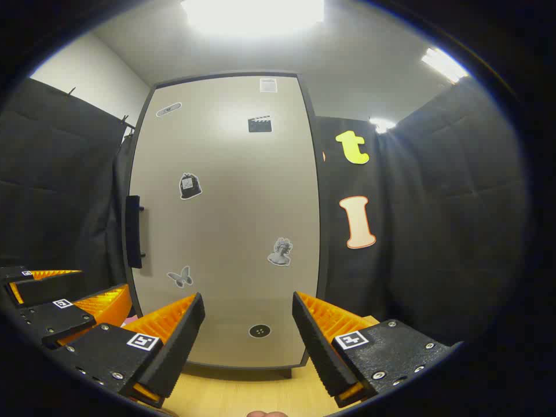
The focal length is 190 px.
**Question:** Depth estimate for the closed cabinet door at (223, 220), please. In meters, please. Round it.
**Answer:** about 0.30 m

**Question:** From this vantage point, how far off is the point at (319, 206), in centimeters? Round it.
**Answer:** about 32 cm

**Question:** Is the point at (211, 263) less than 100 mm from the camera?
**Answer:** no

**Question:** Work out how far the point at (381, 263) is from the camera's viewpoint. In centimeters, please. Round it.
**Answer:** about 74 cm

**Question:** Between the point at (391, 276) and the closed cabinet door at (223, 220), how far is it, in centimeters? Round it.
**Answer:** about 77 cm

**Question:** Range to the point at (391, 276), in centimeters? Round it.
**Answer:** about 66 cm

